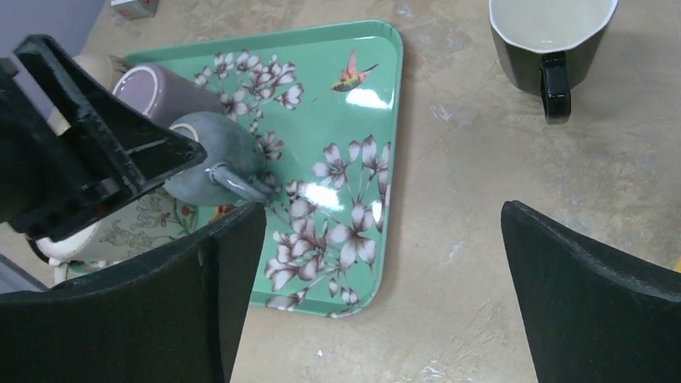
How far off are the gripper fingertips from the tray at pixel [305, 82] (inches)? Round it. Digits only.
14
